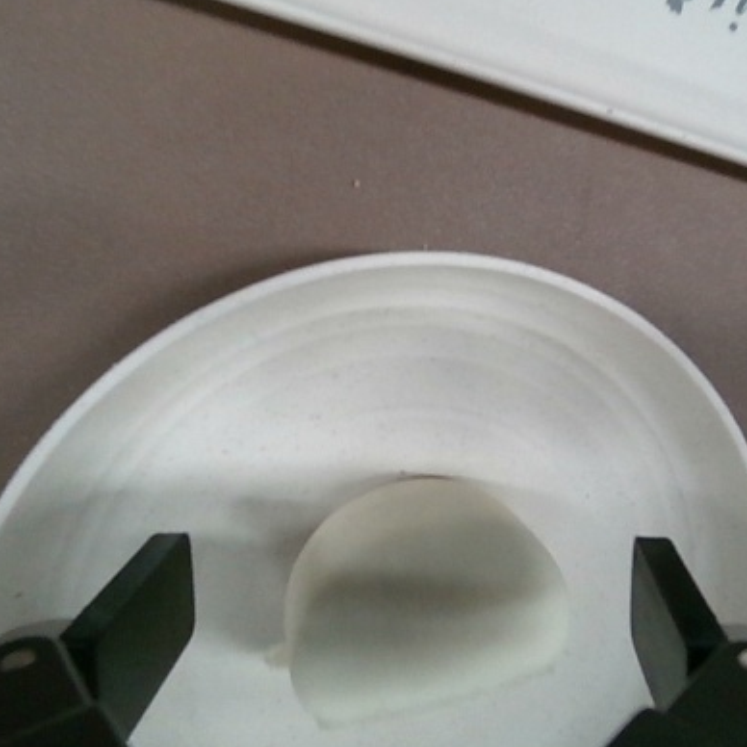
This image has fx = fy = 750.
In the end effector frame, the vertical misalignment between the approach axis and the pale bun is 0.6 centimeters down.
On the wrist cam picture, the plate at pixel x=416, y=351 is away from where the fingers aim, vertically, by 4.8 centimeters up.
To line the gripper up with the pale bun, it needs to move 0.3 centimeters right.
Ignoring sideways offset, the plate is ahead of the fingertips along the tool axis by 2.2 centimeters.
